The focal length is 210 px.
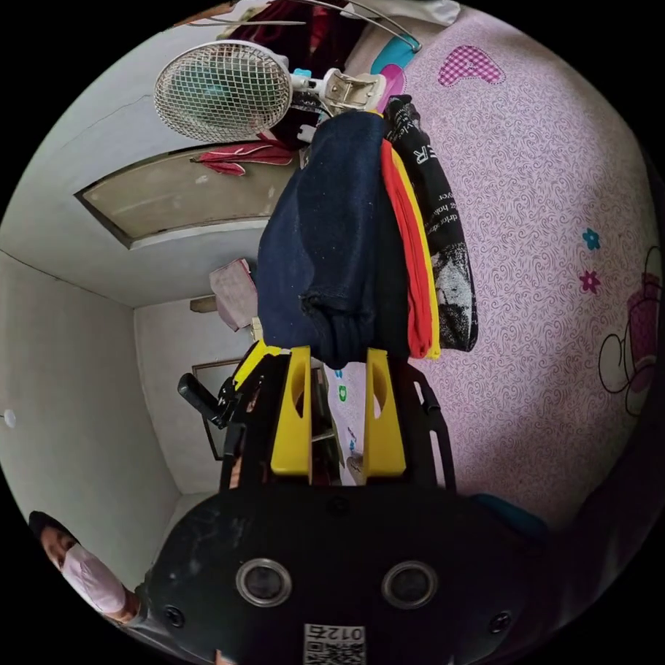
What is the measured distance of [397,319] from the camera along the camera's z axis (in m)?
0.498

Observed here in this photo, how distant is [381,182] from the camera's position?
0.472 m

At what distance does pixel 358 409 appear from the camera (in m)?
1.085

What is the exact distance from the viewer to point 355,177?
1.325ft

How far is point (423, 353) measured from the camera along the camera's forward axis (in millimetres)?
498

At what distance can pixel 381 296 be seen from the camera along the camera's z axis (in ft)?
1.536

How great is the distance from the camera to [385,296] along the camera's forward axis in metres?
0.474
